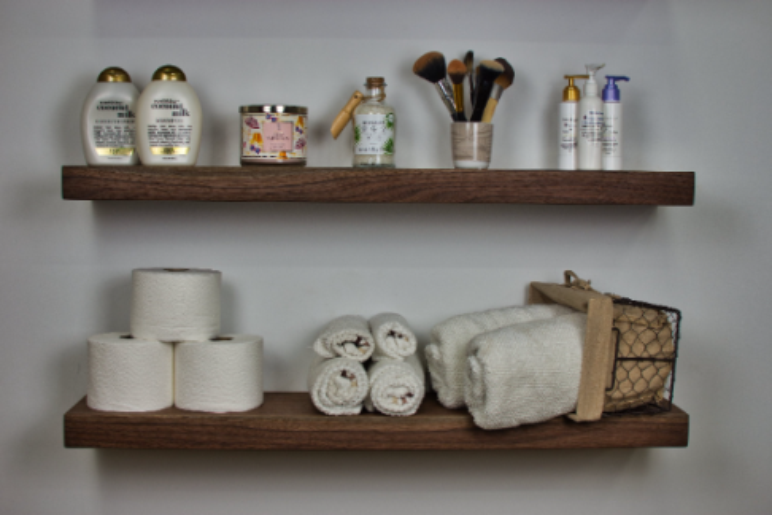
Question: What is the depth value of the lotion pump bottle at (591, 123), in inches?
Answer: 58.1

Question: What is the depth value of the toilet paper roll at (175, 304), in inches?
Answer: 56.2

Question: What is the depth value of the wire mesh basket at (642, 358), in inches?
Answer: 56.2

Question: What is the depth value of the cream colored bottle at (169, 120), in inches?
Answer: 56.6

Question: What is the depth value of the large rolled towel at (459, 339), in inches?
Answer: 57.0

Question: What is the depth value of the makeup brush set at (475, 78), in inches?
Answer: 59.0

